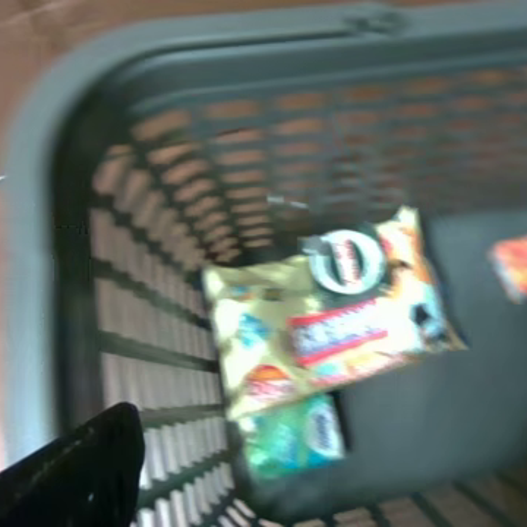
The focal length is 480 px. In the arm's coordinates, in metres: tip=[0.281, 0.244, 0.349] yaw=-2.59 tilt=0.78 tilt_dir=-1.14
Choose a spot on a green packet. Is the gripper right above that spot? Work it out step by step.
Green packet: at (292, 434)
Going straight down, the gripper lands at: (286, 421)
Gap right in the picture ≈ 0.005 m
Gap up in the picture ≈ -0.010 m
Picture right, in the arm's axes = (cos(yaw), sin(yaw)) = (cos(-2.59), sin(-2.59)) = (-0.852, -0.524)
Picture up, in the arm's axes = (-sin(yaw), cos(yaw)) = (0.524, -0.852)
Move = gap right × picture right + gap up × picture up = 0.005 × (-0.852, -0.524) + (-0.010) × (0.524, -0.852) = (-0.010, 0.006) m
Goal = tip + move = (0.281, 0.244) + (-0.010, 0.006) = (0.271, 0.250) m
Distance to move = √((-0.010)² + 0.006²) = 0.012 m
Lined up (within 0.02 m)? 0.012 < 0.02, so yes
